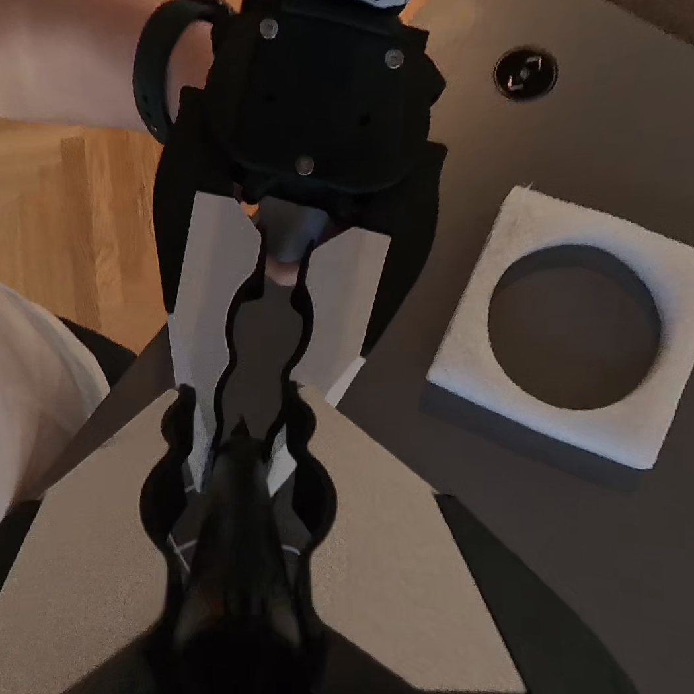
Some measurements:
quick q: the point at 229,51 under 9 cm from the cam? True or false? False
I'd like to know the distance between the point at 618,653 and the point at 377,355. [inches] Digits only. 7.6
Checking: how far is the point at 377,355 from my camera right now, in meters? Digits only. 0.308
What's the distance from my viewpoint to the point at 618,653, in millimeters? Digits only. 273
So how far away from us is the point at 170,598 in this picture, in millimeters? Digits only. 68
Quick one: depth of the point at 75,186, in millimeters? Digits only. 1487
